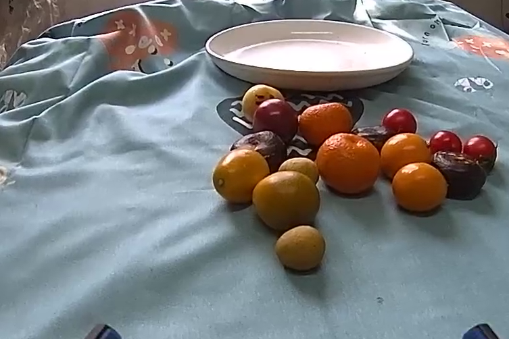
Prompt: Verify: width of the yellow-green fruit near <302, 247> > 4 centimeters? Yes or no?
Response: no

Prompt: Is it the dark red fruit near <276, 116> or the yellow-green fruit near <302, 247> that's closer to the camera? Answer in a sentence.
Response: I'd say the yellow-green fruit.

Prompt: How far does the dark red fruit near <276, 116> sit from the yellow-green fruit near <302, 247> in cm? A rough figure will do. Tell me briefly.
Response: approx 14 centimeters

